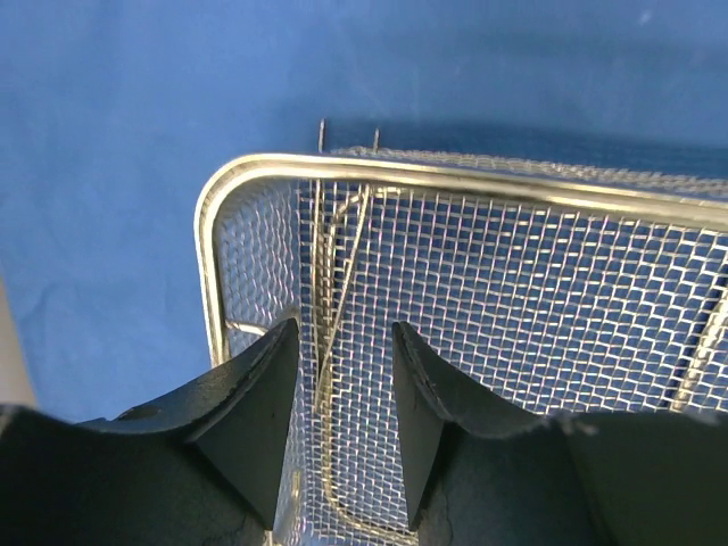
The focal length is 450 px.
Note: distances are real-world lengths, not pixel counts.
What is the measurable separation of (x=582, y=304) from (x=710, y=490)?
16.4 centimetres

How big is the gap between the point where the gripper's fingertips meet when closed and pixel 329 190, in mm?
66

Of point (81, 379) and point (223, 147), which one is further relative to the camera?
point (81, 379)

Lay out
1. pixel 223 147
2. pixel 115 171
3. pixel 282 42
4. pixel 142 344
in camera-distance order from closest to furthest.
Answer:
pixel 282 42, pixel 223 147, pixel 115 171, pixel 142 344

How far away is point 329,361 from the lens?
8.86 inches

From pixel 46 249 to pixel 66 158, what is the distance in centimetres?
6.2

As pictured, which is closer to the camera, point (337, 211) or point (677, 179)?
point (677, 179)

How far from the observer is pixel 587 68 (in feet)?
0.48

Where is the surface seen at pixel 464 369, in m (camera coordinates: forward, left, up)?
(0.208, -0.048, -0.042)

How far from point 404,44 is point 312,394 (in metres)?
0.17

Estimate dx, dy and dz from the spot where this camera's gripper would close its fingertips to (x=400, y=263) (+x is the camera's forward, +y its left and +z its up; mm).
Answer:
(44, -22, 23)

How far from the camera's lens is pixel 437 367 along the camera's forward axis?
0.10m

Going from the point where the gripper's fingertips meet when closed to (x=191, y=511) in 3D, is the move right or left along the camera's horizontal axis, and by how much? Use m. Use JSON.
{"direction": "left", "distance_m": 0.019}

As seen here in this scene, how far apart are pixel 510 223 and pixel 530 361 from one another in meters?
0.07

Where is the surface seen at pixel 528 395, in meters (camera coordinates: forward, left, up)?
(0.204, -0.076, -0.054)

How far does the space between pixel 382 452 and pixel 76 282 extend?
0.649 ft

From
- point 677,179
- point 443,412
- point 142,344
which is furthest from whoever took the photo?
point 142,344

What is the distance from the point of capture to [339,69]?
167 millimetres

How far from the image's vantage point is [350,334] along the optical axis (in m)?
0.22

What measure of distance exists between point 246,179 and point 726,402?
0.20 metres

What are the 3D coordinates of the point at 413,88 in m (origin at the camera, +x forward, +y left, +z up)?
(0.163, -0.019, 0.069)

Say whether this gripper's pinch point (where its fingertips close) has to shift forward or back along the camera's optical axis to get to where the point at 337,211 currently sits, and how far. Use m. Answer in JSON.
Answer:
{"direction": "forward", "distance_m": 0.040}

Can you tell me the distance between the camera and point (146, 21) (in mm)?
180

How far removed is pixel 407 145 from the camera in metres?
0.17

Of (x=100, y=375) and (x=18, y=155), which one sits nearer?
(x=18, y=155)

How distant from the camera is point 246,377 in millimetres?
94

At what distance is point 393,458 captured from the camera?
244 mm
